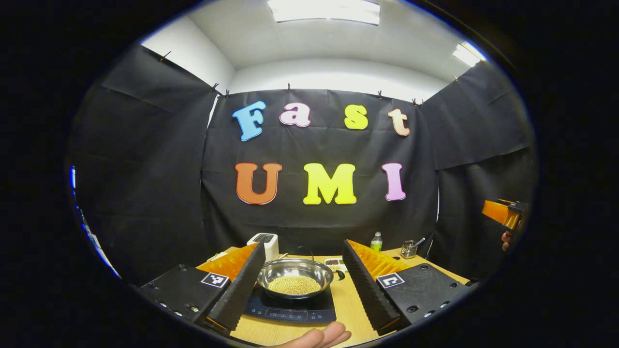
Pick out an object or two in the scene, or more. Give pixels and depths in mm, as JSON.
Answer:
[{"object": "small tray", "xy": [334, 263], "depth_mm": 666}]

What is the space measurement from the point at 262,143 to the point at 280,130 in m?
0.166

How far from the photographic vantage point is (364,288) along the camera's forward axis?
7.1 cm

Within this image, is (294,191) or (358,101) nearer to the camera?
(294,191)

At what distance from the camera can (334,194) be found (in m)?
0.974

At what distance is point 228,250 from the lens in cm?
71.7

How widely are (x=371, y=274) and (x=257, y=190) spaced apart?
36.92 inches

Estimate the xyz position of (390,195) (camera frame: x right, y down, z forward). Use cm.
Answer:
(55.3, 14.6, 93.1)

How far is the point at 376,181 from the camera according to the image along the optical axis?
967mm

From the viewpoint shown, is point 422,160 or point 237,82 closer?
point 422,160

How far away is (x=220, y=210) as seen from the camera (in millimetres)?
868

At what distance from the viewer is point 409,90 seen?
1.359m

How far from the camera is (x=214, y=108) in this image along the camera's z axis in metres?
1.020

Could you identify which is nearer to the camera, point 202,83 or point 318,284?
point 318,284

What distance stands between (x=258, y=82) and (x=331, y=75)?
0.931 m

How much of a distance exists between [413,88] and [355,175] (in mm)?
1771

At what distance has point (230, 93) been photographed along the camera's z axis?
3.817 ft

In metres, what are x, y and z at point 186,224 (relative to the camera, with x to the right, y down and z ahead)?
(-0.733, 0.332, 0.671)
